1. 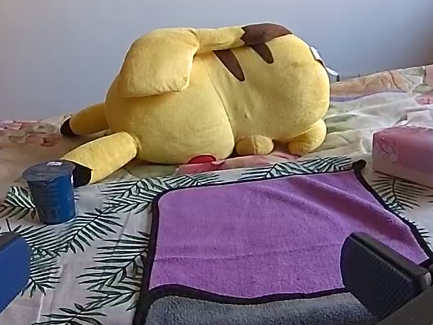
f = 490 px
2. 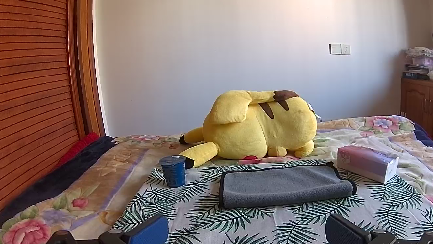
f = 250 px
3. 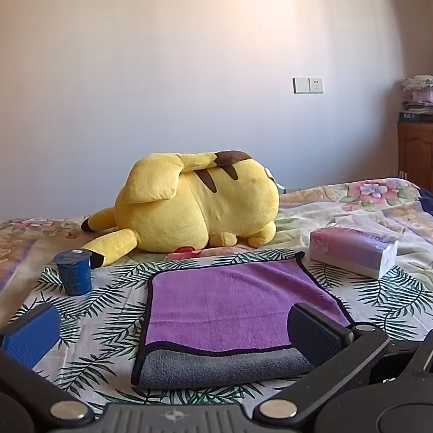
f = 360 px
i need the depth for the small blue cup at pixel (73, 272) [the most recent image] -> The camera is separated from the small blue cup at pixel (73, 272) by 571 mm.
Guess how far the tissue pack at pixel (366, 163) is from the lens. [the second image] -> The tissue pack at pixel (366, 163) sits 566 mm from the camera.
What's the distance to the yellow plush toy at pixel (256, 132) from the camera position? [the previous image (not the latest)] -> The yellow plush toy at pixel (256, 132) is at a depth of 770 mm.
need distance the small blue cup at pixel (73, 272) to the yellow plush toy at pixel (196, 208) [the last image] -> The small blue cup at pixel (73, 272) and the yellow plush toy at pixel (196, 208) are 323 mm apart.
